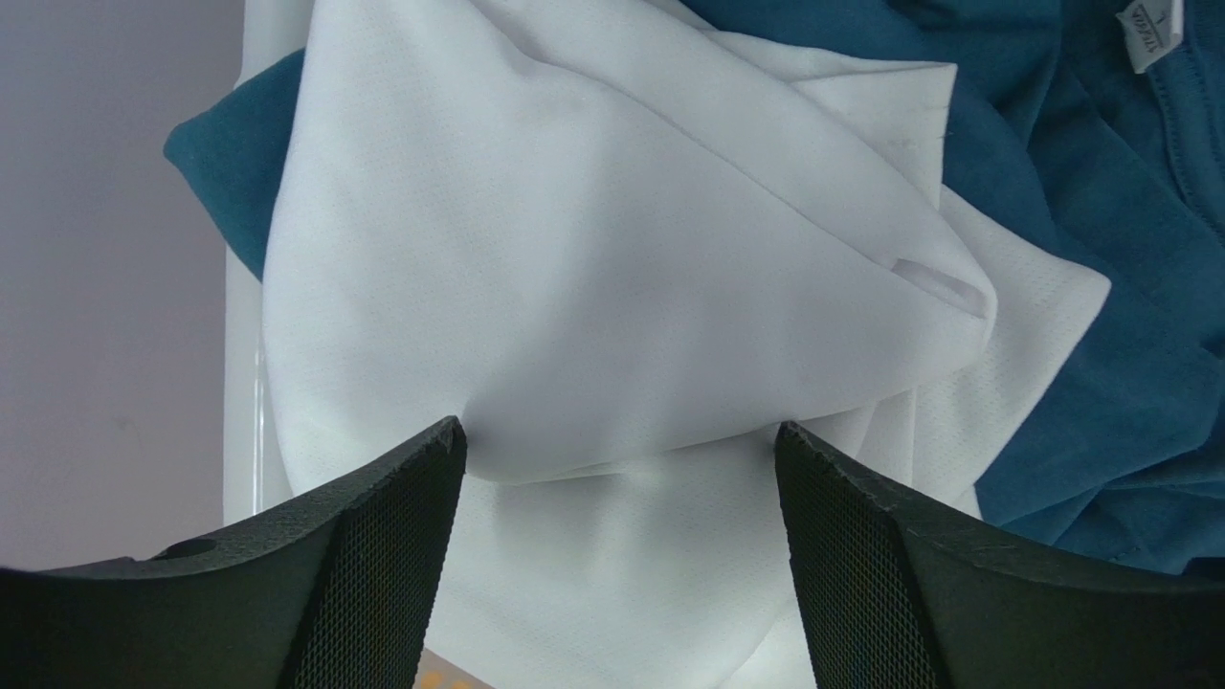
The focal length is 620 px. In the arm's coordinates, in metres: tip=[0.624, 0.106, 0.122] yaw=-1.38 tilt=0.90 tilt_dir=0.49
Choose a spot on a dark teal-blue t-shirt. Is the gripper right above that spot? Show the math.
Dark teal-blue t-shirt: pixel (1122, 230)
Going straight down, the gripper lands at: (618, 430)
Error right in the picture ≈ 0.114 m
Error up in the picture ≈ 0.049 m
Picture right, in the arm's axes = (cos(yaw), sin(yaw)) = (cos(-1.38), sin(-1.38)) = (0.190, -0.982)
Picture up, in the arm's axes = (-sin(yaw), cos(yaw)) = (0.982, 0.190)
Move = error right × picture right + error up × picture up = 0.114 × (0.190, -0.982) + 0.049 × (0.982, 0.190) = (0.070, -0.103) m
New position = tip + move = (0.624, 0.106) + (0.070, -0.103) = (0.694, 0.003) m
Length of the move = √(0.070² + (-0.103)²) = 0.125 m
Lined up (within 0.02 m)? 0.125 ≥ 0.02, so no
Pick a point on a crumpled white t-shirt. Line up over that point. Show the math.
Crumpled white t-shirt: pixel (604, 273)
Going straight down, the gripper lands at: (618, 430)
Error right in the picture ≈ 0.002 m
Error up in the picture ≈ 0.036 m
Picture right, in the arm's axes = (cos(yaw), sin(yaw)) = (cos(-1.38), sin(-1.38)) = (0.190, -0.982)
Picture up, in the arm's axes = (-sin(yaw), cos(yaw)) = (0.982, 0.190)
Move = error right × picture right + error up × picture up = 0.002 × (0.190, -0.982) + 0.036 × (0.982, 0.190) = (0.036, 0.005) m
New position = tip + move = (0.624, 0.106) + (0.036, 0.005) = (0.660, 0.111) m
Length of the move = √(0.036² + 0.005²) = 0.036 m
Lined up before the move (within 0.02 m)? 0.036 ≥ 0.02, so no
